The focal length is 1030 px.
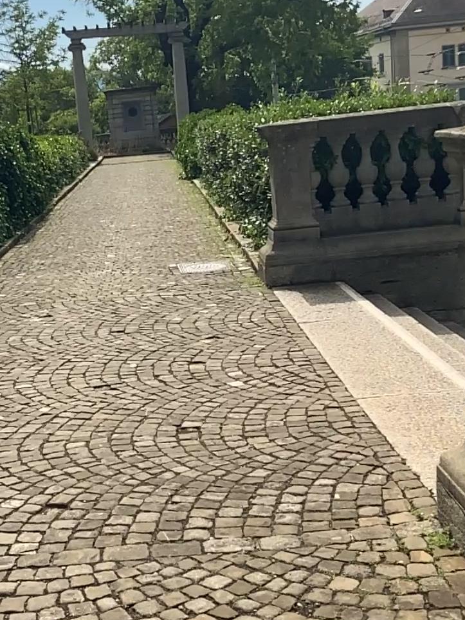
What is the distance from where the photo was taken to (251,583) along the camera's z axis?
3.39 meters

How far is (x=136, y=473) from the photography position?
4.45 metres

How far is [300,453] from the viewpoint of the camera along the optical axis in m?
4.59

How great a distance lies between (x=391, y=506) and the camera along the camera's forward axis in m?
4.00

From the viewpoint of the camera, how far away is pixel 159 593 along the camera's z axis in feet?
11.0

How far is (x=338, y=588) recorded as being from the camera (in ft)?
10.9
